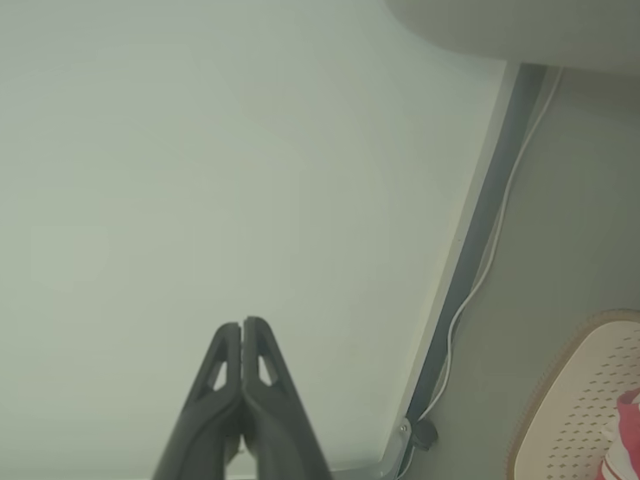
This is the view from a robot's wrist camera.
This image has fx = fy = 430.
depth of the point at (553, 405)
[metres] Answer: ~0.506 metres
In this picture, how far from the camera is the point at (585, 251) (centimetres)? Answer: ~65.3 centimetres
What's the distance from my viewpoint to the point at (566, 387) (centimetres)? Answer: ~49.6 centimetres
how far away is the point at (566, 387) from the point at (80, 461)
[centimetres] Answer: ~94.8 centimetres
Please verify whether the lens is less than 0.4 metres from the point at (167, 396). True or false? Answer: false
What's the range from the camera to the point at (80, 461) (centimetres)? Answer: ~84.8 centimetres
